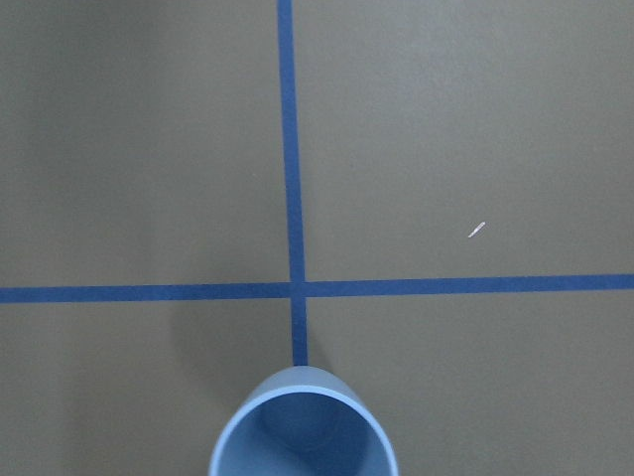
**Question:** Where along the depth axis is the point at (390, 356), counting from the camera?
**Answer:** ~29.7 centimetres.

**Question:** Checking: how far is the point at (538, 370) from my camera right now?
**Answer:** ~29.8 centimetres.

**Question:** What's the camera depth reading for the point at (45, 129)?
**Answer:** ~30.4 centimetres.

